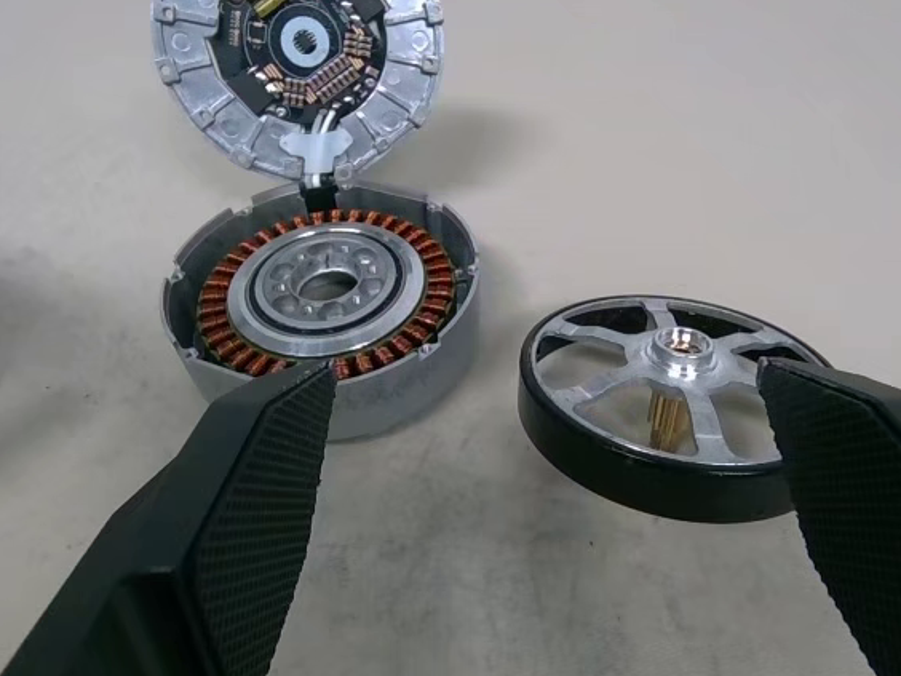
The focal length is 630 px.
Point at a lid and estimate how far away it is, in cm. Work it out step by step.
Pixel: (299, 34)
Edge pixels: (155, 56), (441, 56)
Apparent size = 441 − 155 = 286 px
True size ≈ 9.1 cm
Distance from the camera = focal length × true size / apparent size = 630 × 9.1 / 286 = 20.0 cm
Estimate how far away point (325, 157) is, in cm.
21.5
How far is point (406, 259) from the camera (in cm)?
19.9
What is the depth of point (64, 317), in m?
0.21
